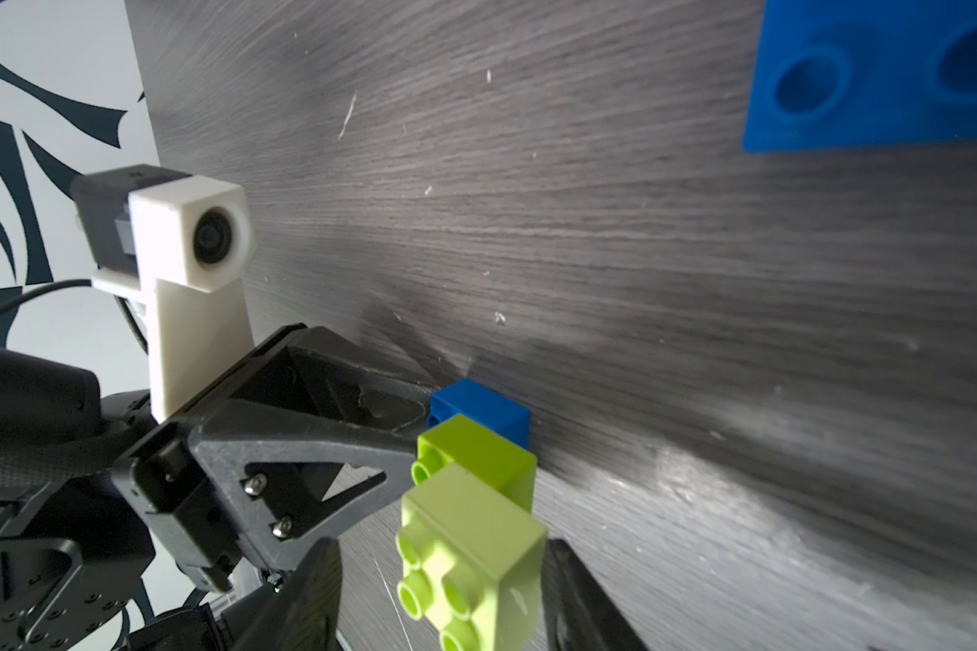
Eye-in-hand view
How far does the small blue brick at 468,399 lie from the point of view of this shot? About 15 cm
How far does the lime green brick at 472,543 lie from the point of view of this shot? About 9 cm
